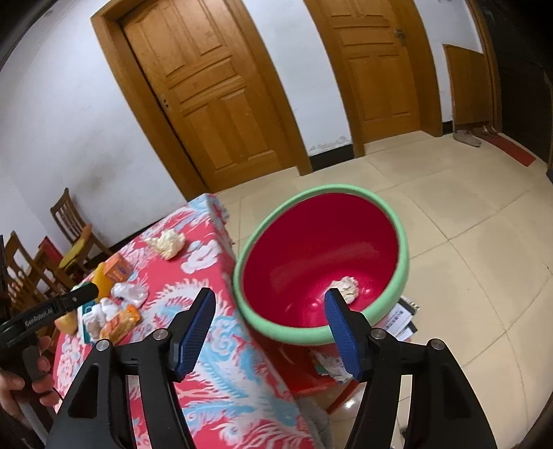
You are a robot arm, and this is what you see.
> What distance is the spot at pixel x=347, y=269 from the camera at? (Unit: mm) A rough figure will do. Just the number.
453
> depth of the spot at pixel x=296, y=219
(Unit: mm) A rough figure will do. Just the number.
374
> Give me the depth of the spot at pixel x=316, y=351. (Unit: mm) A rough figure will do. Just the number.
400
